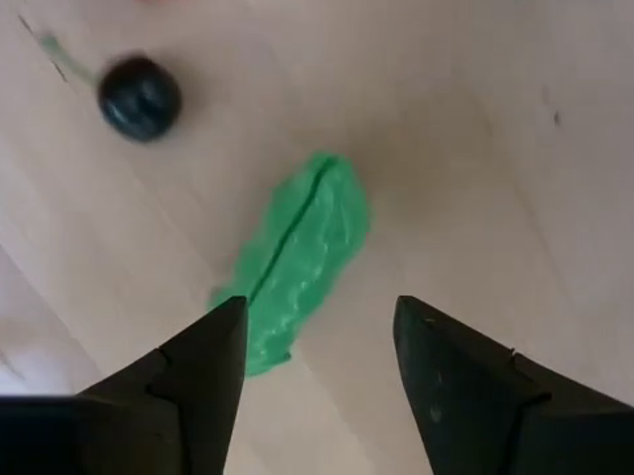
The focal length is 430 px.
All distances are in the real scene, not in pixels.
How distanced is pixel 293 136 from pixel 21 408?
10.9cm

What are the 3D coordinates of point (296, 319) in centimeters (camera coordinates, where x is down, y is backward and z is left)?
(2.6, -13.3, 0.7)

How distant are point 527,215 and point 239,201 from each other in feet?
0.292

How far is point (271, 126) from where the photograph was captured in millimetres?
131

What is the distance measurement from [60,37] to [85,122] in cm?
2.6

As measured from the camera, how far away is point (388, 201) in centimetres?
13.5

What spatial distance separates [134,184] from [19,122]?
4.6cm

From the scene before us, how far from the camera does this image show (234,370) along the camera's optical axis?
0.261 ft

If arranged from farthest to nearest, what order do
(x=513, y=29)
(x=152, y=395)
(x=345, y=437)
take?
(x=345, y=437), (x=513, y=29), (x=152, y=395)

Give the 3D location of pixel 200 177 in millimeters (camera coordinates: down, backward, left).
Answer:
(-20, -141, 39)

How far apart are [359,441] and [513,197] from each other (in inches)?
4.43

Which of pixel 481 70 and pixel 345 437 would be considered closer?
pixel 481 70

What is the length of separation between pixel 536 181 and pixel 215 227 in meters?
0.101

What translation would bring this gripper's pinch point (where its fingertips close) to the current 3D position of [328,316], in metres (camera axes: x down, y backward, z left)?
(0.008, -0.044, -0.002)

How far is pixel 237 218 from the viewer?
144 millimetres

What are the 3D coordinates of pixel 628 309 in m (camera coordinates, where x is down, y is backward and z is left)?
(0.022, -0.138, -0.096)

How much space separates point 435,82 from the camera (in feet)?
0.396

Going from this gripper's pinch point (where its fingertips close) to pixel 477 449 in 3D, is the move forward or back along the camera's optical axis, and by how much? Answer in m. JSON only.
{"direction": "back", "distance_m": 0.041}

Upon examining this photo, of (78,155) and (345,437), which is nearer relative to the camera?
(78,155)

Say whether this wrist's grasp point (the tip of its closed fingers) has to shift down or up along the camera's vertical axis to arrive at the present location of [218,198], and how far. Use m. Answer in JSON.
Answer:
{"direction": "up", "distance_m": 0.033}

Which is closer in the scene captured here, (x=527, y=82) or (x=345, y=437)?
(x=527, y=82)

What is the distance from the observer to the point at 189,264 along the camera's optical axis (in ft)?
0.506

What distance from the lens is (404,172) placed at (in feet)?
0.430

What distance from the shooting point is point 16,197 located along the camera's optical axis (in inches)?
6.05

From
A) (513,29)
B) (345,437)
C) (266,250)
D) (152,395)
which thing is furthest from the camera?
(345,437)

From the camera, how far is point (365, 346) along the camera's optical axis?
157 mm

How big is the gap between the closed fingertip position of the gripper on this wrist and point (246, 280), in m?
0.043
